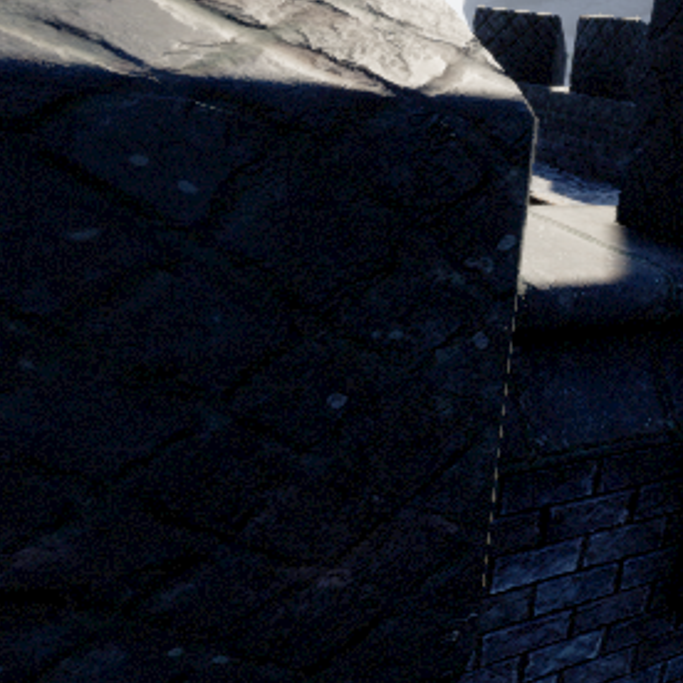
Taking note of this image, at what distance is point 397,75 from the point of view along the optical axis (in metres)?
1.26

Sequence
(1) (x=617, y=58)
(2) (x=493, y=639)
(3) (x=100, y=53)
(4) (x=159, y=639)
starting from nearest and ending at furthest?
(3) (x=100, y=53) < (4) (x=159, y=639) < (2) (x=493, y=639) < (1) (x=617, y=58)

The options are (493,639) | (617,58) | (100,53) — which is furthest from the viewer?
(617,58)

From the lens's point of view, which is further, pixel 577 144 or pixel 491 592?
pixel 577 144

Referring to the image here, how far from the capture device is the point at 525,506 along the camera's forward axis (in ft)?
7.60

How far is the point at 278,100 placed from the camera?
1.17 metres

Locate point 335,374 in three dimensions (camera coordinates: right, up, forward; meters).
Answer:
(0.00, -0.06, 1.33)

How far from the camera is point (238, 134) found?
116 cm

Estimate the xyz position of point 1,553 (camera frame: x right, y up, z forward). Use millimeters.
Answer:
(-484, -318, 1235)

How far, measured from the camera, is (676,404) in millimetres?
2327

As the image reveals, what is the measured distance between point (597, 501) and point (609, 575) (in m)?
0.36

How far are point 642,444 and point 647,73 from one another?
131cm

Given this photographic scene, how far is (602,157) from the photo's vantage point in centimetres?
1066

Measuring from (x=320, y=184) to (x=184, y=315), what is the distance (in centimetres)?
27

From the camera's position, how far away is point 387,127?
1.23 m

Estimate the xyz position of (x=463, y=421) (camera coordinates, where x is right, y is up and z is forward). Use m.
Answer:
(0.23, -0.15, 1.46)

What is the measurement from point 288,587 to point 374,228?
2.17ft

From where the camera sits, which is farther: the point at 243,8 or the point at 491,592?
the point at 491,592

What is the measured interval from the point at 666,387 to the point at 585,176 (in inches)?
368

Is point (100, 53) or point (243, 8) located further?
point (243, 8)

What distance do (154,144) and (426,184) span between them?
15.7 inches

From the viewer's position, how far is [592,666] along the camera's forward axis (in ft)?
8.98

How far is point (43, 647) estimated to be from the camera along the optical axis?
1.31 m
